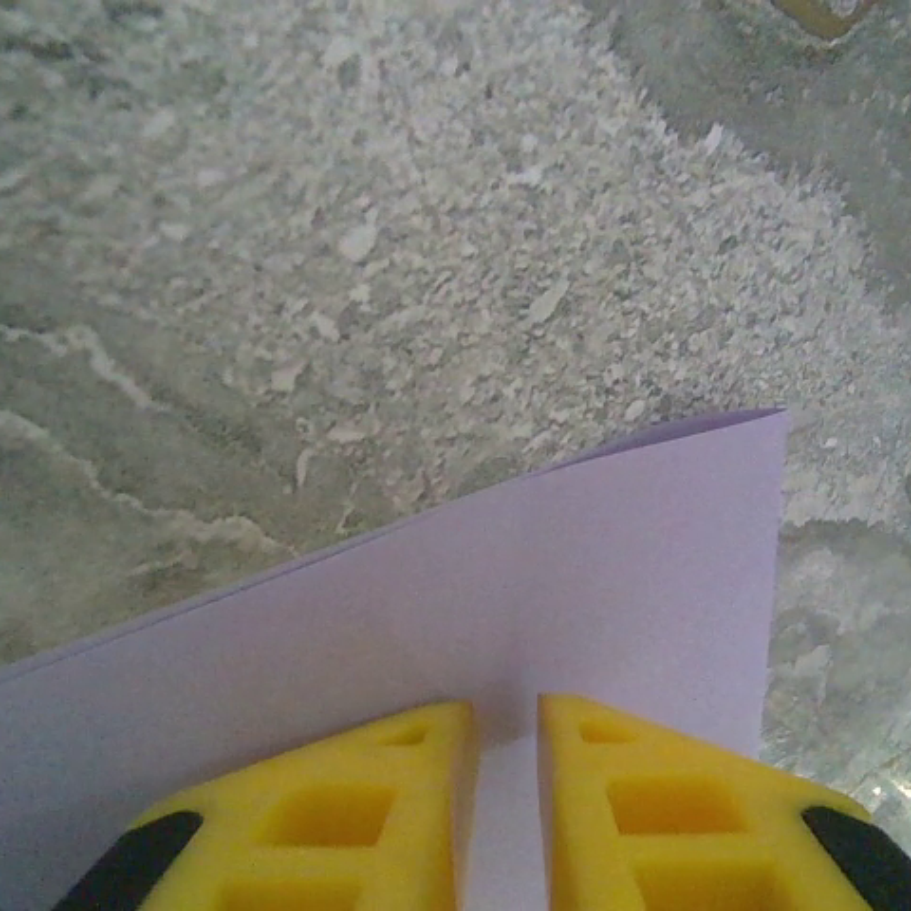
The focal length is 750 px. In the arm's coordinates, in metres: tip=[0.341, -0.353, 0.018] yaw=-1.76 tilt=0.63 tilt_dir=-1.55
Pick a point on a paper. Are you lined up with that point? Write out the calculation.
Paper: pixel (604, 577)
Going straight down, the gripper lands at: (484, 725)
Offset right in the image ≈ 0.018 m
Offset up in the image ≈ 0.016 m
Image right, in the arm's axes = (cos(yaw), sin(yaw)) = (cos(-1.76), sin(-1.76)) = (-0.188, -0.982)
Image up, in the arm's axes = (-sin(yaw), cos(yaw)) = (0.982, -0.188)
Move = offset right * image right + offset up * image up = 0.018 * (-0.188, -0.982) + 0.016 * (0.982, -0.188) = (0.012, -0.021) m
Target = tip + move = (0.341, -0.353) + (0.012, -0.021) = (0.353, -0.374) m
Length of the move = sqrt(0.012^2 + (-0.021)^2) = 0.024 m
Lined up (within 0.02 m)? 0.024 >= 0.02, so no
